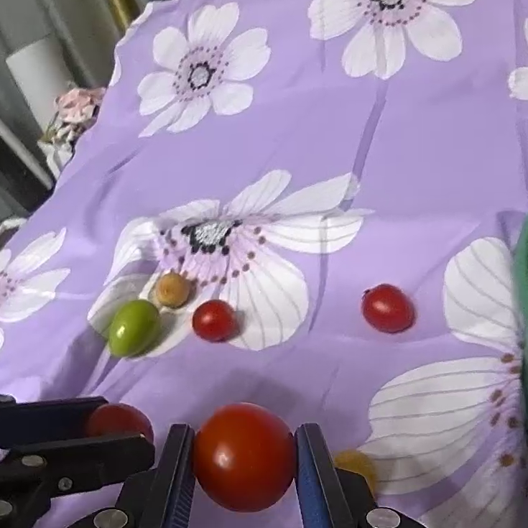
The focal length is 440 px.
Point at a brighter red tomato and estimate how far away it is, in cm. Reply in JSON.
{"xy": [244, 457], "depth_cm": 10.5}
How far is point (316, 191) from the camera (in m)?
0.385
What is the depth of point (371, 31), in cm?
49.4
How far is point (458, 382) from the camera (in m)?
0.199
